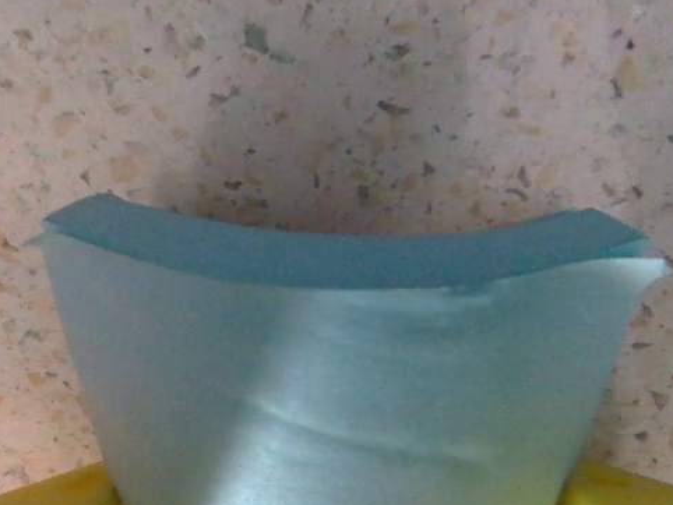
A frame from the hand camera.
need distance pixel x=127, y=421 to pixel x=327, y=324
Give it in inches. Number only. 1.3
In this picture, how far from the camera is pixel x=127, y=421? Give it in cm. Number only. 7.3
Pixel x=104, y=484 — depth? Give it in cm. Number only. 7.8
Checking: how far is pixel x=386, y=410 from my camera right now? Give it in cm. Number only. 6.4
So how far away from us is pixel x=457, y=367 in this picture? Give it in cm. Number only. 6.4
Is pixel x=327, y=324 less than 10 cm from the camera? yes
